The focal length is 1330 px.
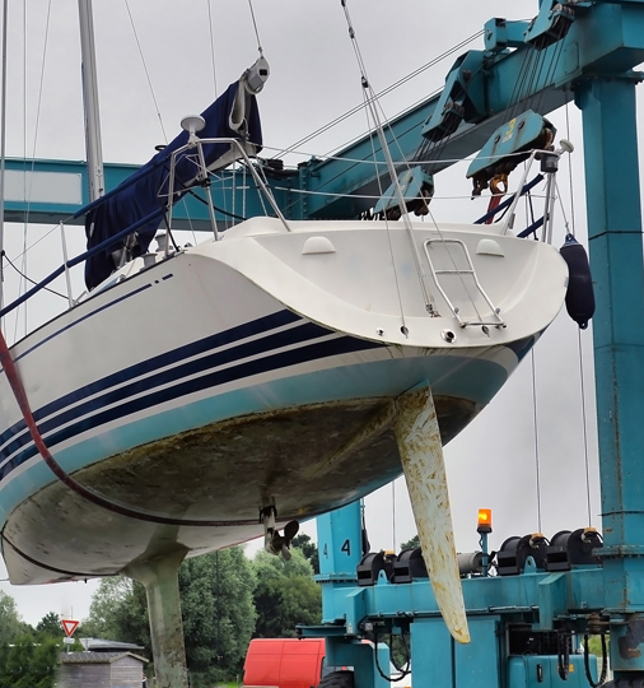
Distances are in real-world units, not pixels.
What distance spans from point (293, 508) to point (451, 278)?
2.67 meters

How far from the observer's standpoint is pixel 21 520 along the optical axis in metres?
10.2

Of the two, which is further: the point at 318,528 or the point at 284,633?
the point at 284,633

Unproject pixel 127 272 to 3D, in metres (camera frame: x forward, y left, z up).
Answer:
(8.60, 1.25, 0.46)

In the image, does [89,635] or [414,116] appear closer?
[414,116]

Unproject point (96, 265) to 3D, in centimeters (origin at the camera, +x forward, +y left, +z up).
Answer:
(1041, 176, 61)

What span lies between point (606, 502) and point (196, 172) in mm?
4172

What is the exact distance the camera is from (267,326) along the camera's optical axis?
7588 mm

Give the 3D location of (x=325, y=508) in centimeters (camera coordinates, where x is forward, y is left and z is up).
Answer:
(995, -2, -123)

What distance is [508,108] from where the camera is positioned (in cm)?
1177

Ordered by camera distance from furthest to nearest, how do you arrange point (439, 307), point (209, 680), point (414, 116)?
point (209, 680)
point (414, 116)
point (439, 307)

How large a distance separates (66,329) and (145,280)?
955 mm

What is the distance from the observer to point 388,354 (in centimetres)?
756

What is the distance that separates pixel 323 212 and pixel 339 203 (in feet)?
0.93

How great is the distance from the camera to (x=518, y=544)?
36.1 feet

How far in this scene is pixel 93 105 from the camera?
39.1ft

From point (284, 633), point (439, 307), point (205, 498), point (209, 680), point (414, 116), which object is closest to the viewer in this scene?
point (439, 307)

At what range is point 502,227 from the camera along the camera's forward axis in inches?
326

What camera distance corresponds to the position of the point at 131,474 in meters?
8.69

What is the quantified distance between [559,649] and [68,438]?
4328 mm

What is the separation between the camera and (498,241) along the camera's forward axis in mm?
7981

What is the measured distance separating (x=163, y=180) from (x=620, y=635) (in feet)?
15.3
